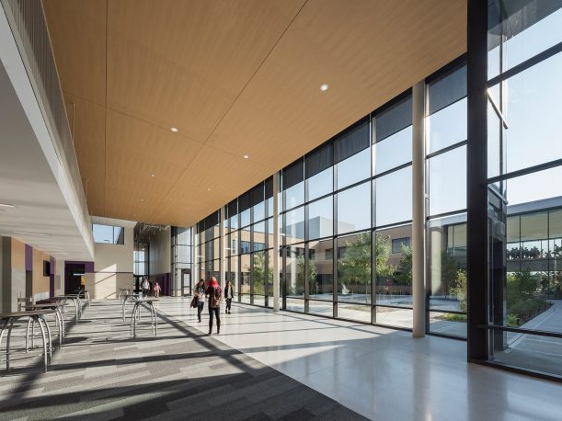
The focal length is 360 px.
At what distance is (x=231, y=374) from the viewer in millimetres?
4995

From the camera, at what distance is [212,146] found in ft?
31.4

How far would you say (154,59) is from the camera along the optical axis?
5.79m

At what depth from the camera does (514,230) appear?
5.26 m

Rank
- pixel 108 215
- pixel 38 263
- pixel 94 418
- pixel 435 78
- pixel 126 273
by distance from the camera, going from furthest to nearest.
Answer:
pixel 126 273 > pixel 108 215 > pixel 38 263 > pixel 435 78 > pixel 94 418

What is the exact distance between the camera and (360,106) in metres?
7.34

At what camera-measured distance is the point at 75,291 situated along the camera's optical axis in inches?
1133

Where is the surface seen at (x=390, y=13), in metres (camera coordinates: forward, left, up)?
(4.81, -1.49, 2.67)

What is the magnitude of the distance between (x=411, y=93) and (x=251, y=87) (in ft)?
13.2

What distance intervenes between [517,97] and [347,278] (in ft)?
20.7

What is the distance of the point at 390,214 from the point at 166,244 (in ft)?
78.2

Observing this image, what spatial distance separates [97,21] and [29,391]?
4762 mm

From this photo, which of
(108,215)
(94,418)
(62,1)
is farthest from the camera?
(108,215)

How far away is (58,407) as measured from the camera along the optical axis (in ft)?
13.0

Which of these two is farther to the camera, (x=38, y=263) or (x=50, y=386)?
(x=38, y=263)

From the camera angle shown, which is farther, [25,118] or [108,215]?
[108,215]

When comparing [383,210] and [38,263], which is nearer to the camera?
[383,210]

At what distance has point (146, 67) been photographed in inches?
237

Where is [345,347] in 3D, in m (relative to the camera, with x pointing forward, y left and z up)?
(6.49, -1.18, -2.49)

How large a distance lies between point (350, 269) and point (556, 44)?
22.4 ft

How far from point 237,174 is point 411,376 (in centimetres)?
882

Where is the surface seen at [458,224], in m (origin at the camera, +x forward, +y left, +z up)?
(7.32, -3.71, -0.30)

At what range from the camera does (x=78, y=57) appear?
5805mm
